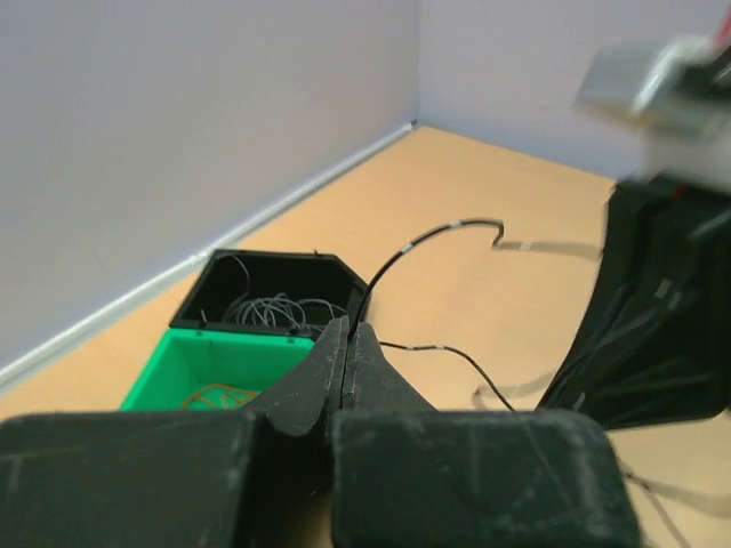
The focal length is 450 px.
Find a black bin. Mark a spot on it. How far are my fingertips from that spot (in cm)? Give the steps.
Where the fingertips would meet: pixel (351, 329), depth ~ 14.9 cm
Black bin: pixel (311, 280), depth ~ 49.7 cm
Ahead = object depth - fingertip depth = 49.7 - 14.9 = 34.8 cm
Right of the fingertips ~ -5.8 cm
Down from the fingertips ~ -1.6 cm
Straight-line distance = sqrt(ahead**2 + right**2 + down**2) = sqrt(34.8**2 + (-5.8)**2 + (-1.6)**2) = 35.3 cm
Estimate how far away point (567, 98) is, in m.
0.726
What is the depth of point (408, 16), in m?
0.788
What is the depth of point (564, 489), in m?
0.030
